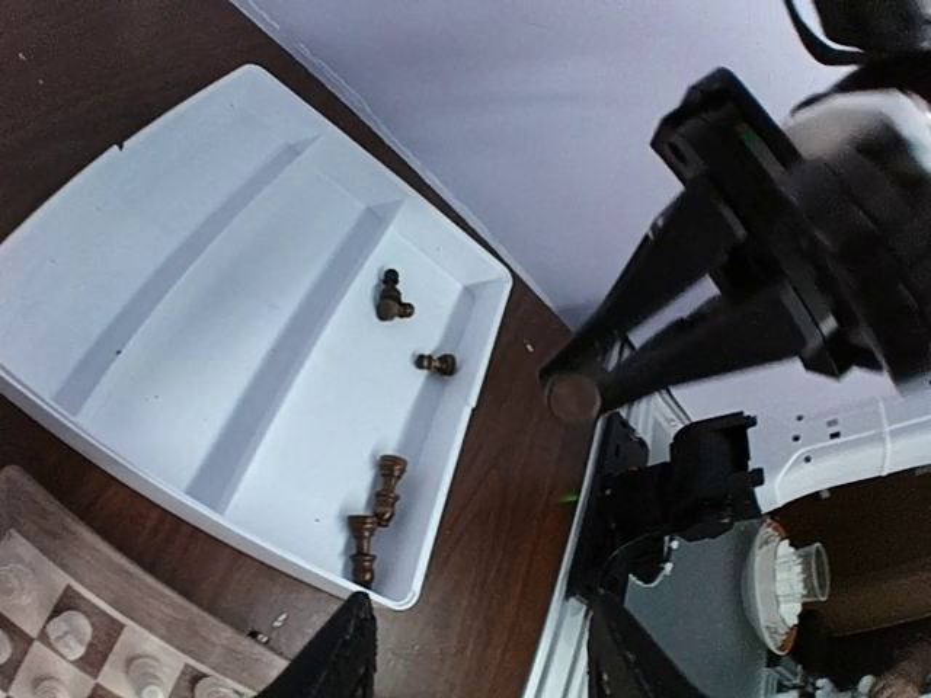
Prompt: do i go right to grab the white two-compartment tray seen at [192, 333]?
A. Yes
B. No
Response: B. No

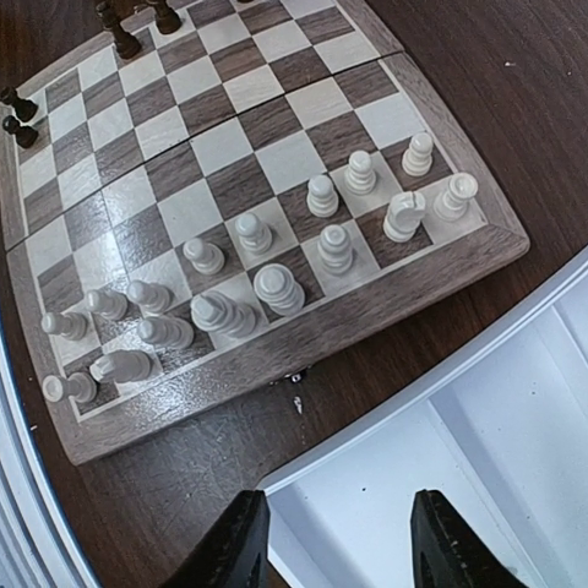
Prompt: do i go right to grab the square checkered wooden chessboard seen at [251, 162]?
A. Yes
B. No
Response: B. No

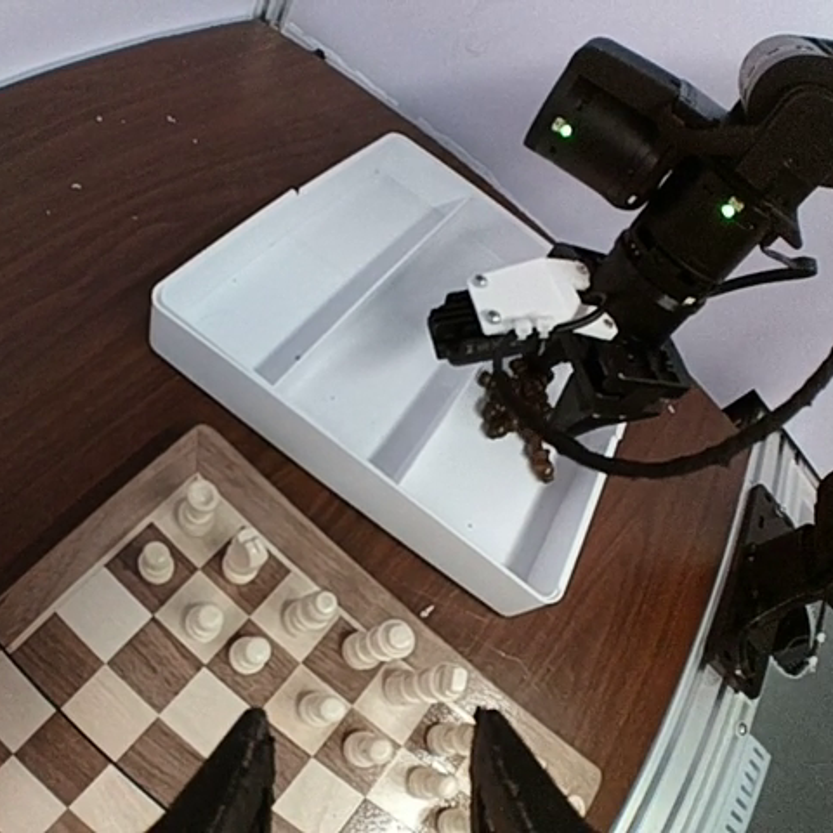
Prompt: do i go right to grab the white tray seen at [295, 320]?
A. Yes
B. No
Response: B. No

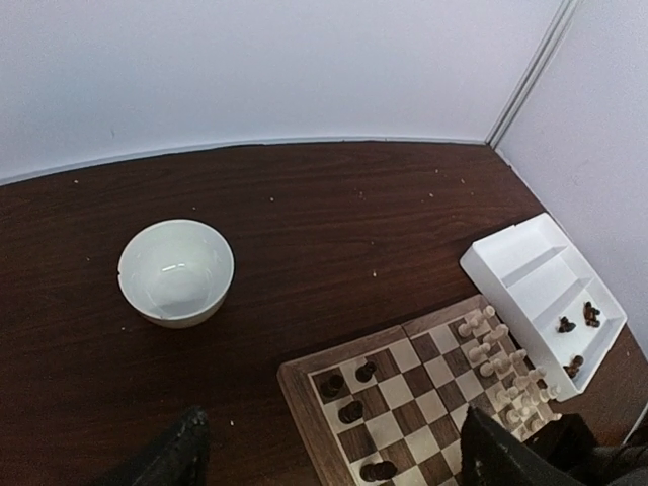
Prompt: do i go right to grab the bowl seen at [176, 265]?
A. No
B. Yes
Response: A. No

